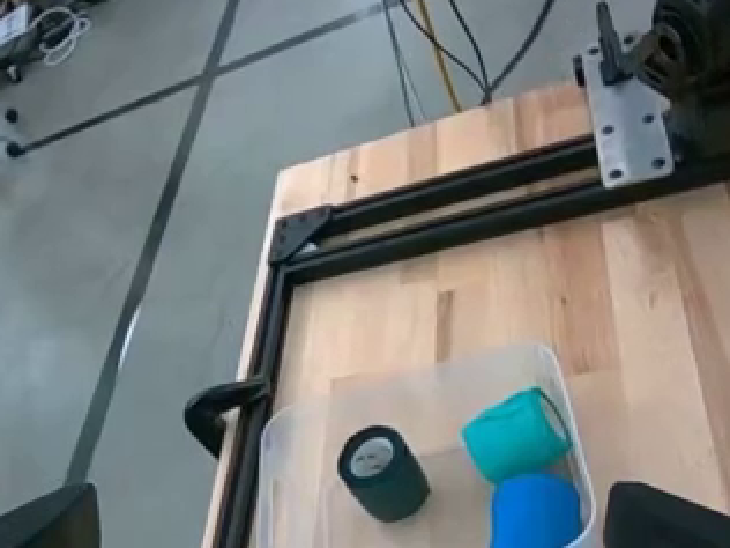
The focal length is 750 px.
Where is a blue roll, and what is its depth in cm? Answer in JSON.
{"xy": [537, 500], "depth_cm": 43.0}
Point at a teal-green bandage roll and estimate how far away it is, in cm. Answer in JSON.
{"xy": [516, 440], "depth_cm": 45.3}
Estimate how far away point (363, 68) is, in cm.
246.5
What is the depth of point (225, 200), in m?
2.41
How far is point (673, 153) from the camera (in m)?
0.55
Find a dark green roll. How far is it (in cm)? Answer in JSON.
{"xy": [382, 475], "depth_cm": 46.8}
